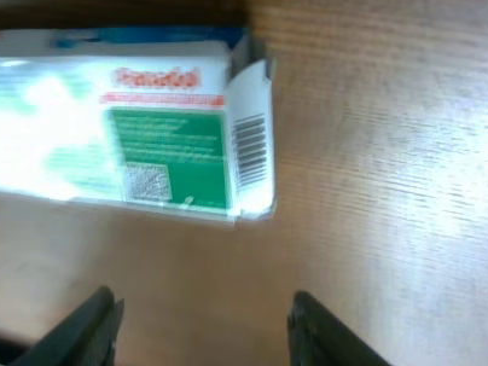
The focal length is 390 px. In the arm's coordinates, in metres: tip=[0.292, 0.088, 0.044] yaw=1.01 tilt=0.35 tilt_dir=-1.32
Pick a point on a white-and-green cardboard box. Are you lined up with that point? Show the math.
White-and-green cardboard box: at (109, 115)
Spot straight below the gripper: (238, 173)
Error right in the image ≈ -0.030 m
Error up in the image ≈ 0.034 m
Image right, in the arm's axes = (cos(yaw), sin(yaw)) = (cos(1.01), sin(1.01)) = (0.532, 0.847)
Image up, in the arm's axes = (-sin(yaw), cos(yaw)) = (-0.847, 0.532)
Move = error right · image right + error up · image up = -0.030 · (0.532, 0.847) + 0.034 · (-0.847, 0.532) = (-0.045, -0.007) m
Goal = tip + move = (0.292, 0.088) + (-0.045, -0.007) = (0.247, 0.081) m
Length of the move = √((-0.045)² + (-0.007)²) = 0.046 m
Lined up (within 0.02 m)? 0.046 ≥ 0.02, so no
